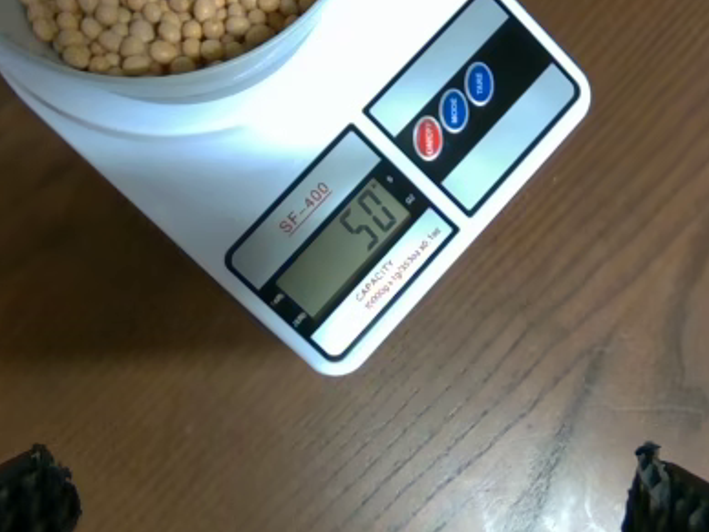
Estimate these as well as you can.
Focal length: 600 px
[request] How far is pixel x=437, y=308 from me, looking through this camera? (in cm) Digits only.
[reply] 23.1
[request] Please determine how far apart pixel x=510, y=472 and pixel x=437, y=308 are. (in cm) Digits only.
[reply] 6.9
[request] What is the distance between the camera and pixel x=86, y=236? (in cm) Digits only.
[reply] 22.5
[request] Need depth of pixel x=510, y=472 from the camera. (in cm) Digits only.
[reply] 22.6
